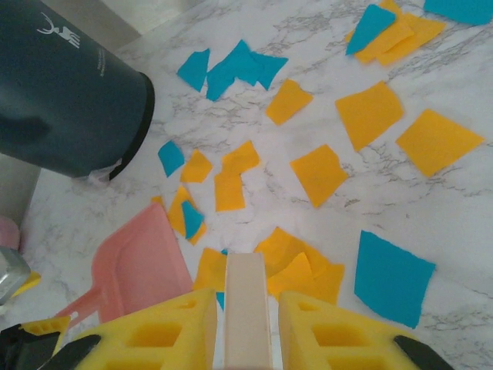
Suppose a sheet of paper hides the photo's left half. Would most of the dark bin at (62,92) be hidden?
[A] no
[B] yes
B
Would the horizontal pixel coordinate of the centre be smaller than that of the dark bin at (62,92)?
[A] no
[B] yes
A
